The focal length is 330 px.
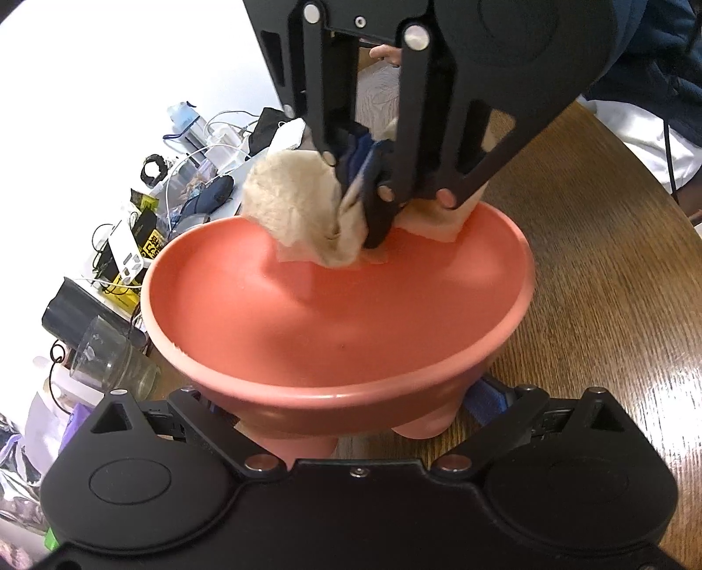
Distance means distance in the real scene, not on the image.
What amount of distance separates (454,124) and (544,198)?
0.16m

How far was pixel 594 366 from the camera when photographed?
12.7 centimetres

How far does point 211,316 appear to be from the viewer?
129mm

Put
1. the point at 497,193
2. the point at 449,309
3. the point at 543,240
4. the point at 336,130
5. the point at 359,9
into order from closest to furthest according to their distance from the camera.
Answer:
the point at 359,9, the point at 336,130, the point at 449,309, the point at 543,240, the point at 497,193

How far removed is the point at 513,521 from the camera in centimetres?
4.0

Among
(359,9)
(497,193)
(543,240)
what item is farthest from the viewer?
(497,193)

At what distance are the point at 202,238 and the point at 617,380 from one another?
20.6 centimetres

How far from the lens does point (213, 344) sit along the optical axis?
0.12m

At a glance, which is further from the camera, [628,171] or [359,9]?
[628,171]

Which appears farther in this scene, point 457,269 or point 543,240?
point 543,240

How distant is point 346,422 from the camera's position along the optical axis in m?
0.07

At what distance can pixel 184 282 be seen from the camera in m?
0.12

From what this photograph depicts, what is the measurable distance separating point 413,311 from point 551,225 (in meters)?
0.12

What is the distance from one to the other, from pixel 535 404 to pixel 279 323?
112mm

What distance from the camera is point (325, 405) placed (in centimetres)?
6.6

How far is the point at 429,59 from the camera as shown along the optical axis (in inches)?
2.47

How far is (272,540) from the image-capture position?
0.127 ft

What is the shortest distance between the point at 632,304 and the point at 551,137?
0.575 ft

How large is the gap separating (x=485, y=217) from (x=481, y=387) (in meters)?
0.07

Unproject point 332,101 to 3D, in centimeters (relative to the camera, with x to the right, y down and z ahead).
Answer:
(-1.0, -6.5, 9.9)

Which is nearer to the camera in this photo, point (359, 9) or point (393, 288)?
point (359, 9)

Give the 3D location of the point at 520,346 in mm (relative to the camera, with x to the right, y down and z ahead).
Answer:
(84, 29, 157)

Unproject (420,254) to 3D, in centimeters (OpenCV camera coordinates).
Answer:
(2.9, -1.8, 15.6)
